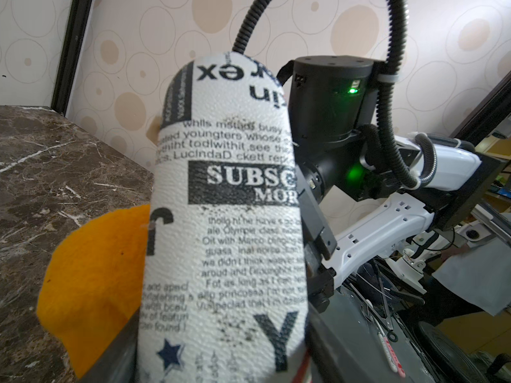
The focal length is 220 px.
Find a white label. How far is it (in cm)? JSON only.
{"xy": [224, 301], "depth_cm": 6.6}
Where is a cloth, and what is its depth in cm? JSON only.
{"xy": [93, 282], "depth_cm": 10.0}
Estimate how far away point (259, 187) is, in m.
0.076
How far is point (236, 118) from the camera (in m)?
0.082
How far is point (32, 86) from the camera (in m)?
0.589
